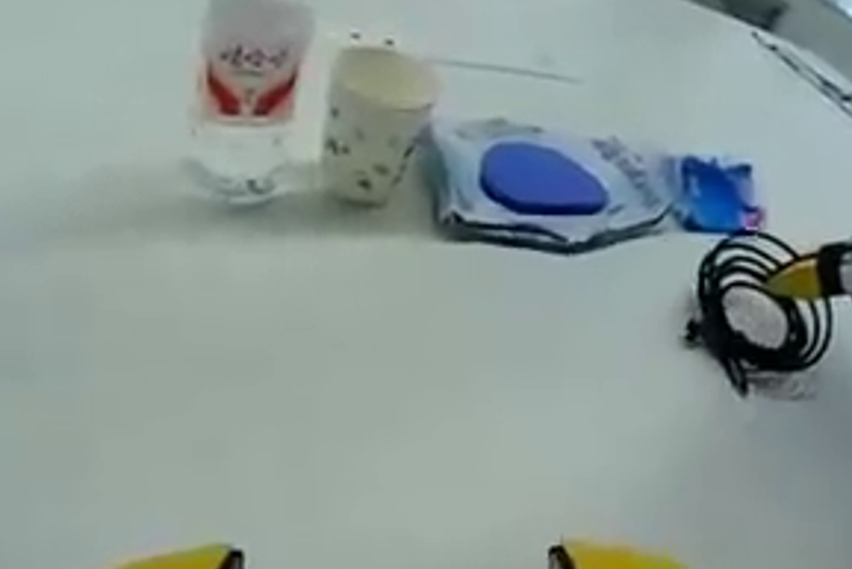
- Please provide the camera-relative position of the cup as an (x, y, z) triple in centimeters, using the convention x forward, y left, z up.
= (33.7, 0.7, 10.5)
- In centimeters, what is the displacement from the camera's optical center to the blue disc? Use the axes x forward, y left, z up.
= (44.2, -10.0, 7.2)
